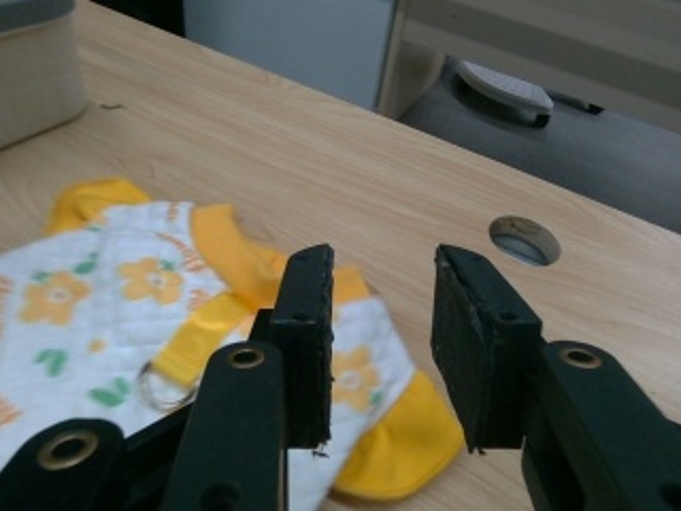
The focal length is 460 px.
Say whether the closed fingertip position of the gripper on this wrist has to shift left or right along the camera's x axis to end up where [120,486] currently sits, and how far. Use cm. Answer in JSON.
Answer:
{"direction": "left", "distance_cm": 3.6}

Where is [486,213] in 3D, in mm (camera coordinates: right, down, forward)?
(104, -30, 328)

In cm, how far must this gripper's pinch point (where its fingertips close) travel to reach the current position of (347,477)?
10.7

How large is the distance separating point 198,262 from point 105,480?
0.623 feet

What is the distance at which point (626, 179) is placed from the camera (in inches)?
57.04

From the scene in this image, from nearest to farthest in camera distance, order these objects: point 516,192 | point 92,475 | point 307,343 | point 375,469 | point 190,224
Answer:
point 92,475 < point 307,343 < point 375,469 < point 190,224 < point 516,192

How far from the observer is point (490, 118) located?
1.624 metres

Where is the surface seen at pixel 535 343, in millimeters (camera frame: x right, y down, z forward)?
(31, 14, 72)

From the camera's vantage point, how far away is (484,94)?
167.3 centimetres

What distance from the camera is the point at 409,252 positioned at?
0.290 meters

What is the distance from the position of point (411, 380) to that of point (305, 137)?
0.231 meters

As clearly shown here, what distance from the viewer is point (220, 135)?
0.357 meters

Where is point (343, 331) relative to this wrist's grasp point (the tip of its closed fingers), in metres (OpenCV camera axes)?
(-0.008, 0.027, 0.091)

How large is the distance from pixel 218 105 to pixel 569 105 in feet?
5.810

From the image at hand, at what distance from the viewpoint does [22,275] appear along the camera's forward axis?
217 mm

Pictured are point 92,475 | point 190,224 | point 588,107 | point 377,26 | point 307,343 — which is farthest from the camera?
point 588,107

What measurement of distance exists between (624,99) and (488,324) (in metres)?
1.254

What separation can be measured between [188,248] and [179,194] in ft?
0.254

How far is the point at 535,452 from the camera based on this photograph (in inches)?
2.80

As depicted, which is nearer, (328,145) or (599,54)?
(328,145)

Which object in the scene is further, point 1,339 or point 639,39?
point 639,39

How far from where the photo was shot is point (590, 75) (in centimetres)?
109.0

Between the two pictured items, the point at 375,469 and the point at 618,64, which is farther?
the point at 618,64

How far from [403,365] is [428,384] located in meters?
0.014

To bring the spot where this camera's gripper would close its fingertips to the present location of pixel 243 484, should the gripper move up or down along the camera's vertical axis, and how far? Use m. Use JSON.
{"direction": "down", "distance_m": 0.017}

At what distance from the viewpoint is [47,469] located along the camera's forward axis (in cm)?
5.1

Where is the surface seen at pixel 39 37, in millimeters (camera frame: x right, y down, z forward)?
(-189, -137, 289)
